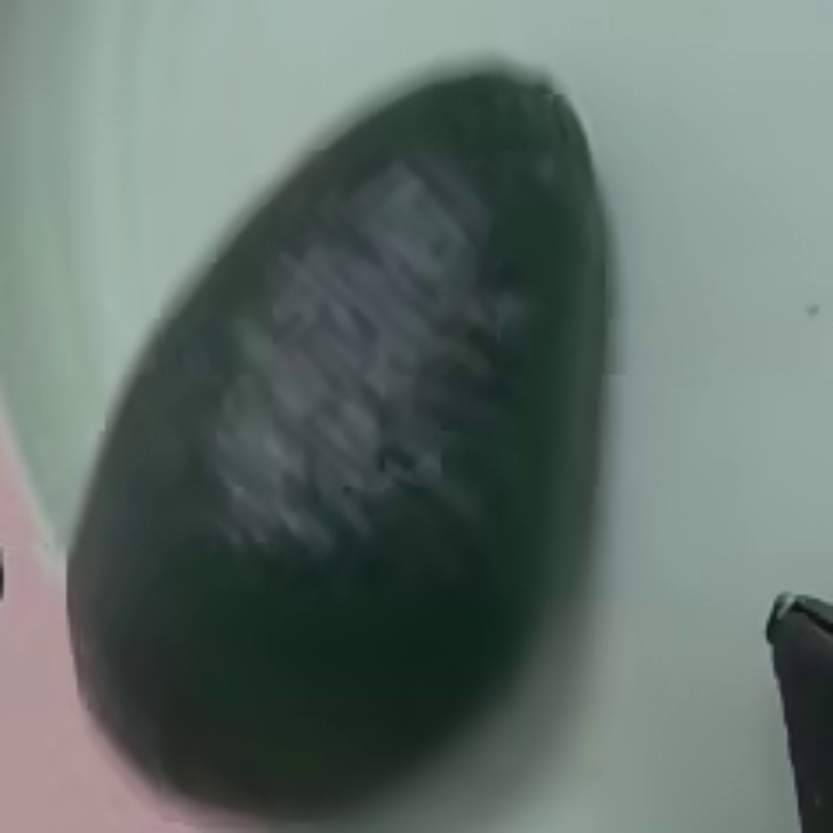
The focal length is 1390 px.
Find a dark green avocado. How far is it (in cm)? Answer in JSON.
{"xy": [348, 474], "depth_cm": 13.5}
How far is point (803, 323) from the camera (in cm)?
14.3
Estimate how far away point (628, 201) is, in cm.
15.1
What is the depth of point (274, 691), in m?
0.149
